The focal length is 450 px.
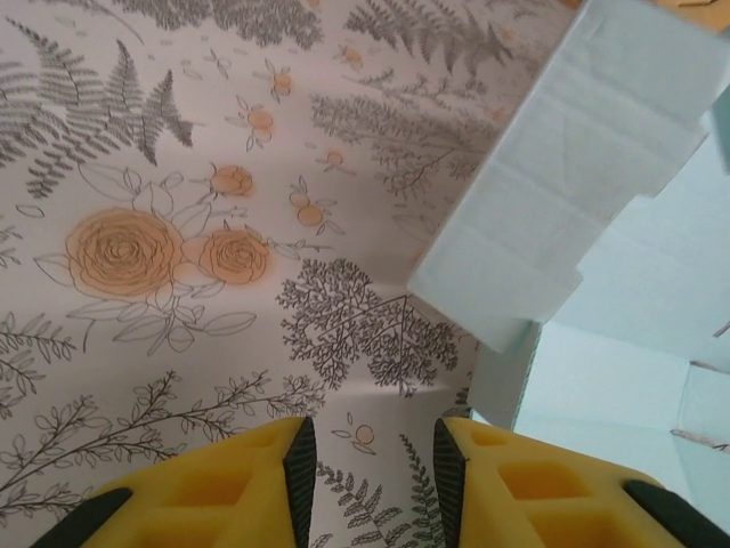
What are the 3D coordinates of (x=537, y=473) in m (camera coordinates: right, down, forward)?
(0.027, 0.031, 0.070)

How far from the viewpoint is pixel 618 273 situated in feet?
0.603

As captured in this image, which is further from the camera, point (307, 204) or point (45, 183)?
point (307, 204)

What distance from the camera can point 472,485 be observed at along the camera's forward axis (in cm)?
6.6

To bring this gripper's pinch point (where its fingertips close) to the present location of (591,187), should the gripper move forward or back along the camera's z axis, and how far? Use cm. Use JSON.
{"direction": "forward", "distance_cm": 2.1}

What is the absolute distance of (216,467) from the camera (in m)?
0.070

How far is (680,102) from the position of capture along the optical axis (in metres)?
0.101

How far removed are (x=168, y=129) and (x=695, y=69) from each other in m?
0.199

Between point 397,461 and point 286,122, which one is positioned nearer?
point 397,461

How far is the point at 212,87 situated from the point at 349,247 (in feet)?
0.363

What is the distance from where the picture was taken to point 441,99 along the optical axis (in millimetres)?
302

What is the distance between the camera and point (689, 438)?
238 millimetres

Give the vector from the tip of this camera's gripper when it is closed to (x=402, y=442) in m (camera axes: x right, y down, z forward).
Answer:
(0.011, 0.033, 0.084)

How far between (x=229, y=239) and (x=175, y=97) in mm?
83

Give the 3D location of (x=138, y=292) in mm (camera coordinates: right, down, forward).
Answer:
(-86, 7, 166)

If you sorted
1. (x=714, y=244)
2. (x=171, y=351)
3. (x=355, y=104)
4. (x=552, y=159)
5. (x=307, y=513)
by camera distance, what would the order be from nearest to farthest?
(x=307, y=513) → (x=552, y=159) → (x=171, y=351) → (x=714, y=244) → (x=355, y=104)

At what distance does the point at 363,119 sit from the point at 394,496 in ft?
0.652

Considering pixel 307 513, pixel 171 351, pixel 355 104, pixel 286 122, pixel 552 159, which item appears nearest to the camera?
pixel 307 513

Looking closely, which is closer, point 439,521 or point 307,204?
point 439,521

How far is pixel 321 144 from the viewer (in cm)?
23.8

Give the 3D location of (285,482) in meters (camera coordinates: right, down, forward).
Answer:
(-0.013, 0.032, 0.069)

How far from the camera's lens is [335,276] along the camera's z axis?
0.203 metres

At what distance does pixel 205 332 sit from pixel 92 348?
0.037 m

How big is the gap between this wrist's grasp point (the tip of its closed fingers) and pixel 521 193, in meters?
0.075

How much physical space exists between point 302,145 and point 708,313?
0.719 feet

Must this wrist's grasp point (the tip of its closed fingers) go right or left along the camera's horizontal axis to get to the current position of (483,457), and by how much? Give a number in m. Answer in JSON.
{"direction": "right", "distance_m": 0.016}

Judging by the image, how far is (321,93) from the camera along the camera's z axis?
10.13 inches
